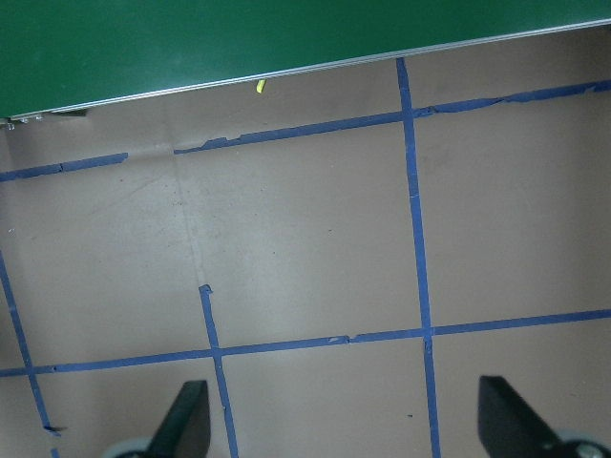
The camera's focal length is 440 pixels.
If you measured from the camera, would pixel (159, 404) or pixel (517, 156) be closer?
Answer:
pixel (517, 156)
Distance from camera to pixel (502, 218): does it exceed 10 inches? (Y/N)
Answer:
Y
how far apart pixel (537, 67) and pixel (127, 131)
Answer:
approx. 16.9 inches
Looking at this photo, is pixel (537, 67) or pixel (335, 330) farther from where the picture was taken?
Answer:
pixel (335, 330)
Need depth of pixel (127, 131) from the camera.
Answer:
approx. 18.9 inches
Would pixel (571, 364) be more than 40 inches from the camera in this shot? (Y/N)
Answer:
N
